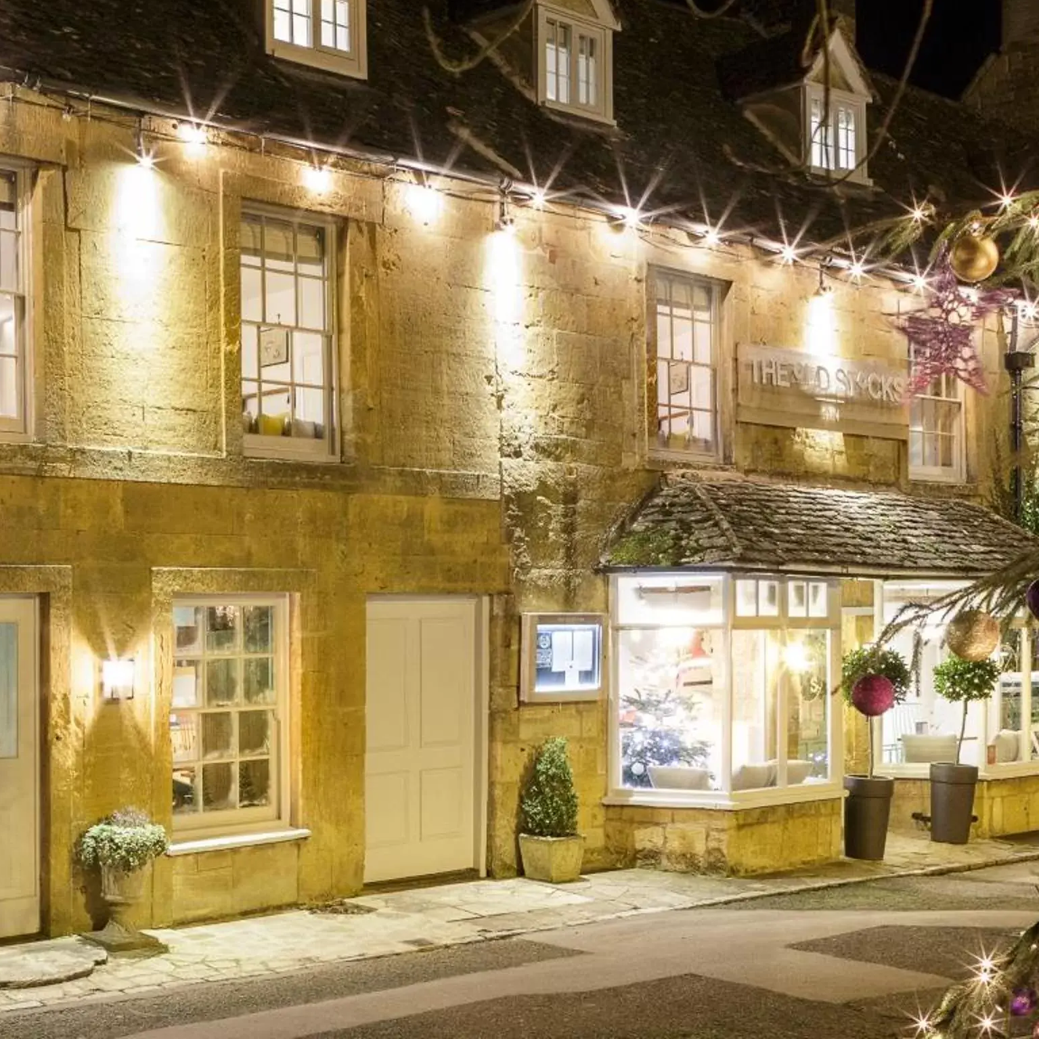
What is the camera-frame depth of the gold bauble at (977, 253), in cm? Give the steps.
Opposite edges: (976, 222), (975, 284)
Real size across the line of sight ≈ 13.2 cm
Apparent size = √((976 - 975)² + (284 - 222)²) = 62 px
Focal length ≈ 1800 px
Distance from the camera = focal length × real size / apparent size = 1800 × 13.2 / 62 = 383.2 cm
